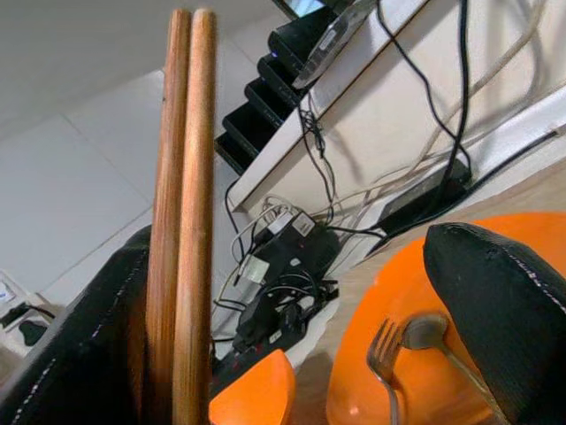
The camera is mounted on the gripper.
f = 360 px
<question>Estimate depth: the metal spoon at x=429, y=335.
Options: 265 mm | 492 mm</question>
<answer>265 mm</answer>
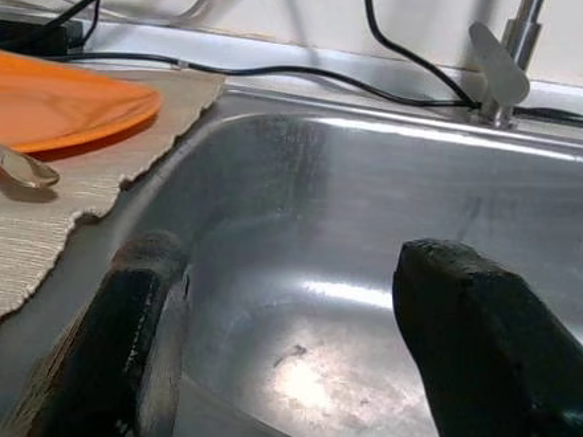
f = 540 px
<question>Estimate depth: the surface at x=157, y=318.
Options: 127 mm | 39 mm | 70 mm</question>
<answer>70 mm</answer>
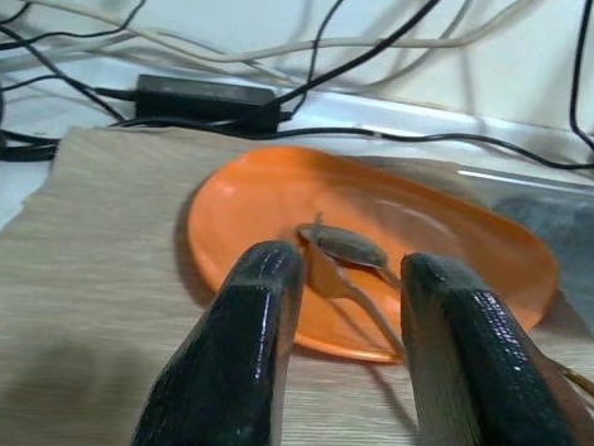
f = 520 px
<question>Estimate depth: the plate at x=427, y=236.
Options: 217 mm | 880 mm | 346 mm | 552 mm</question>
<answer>346 mm</answer>
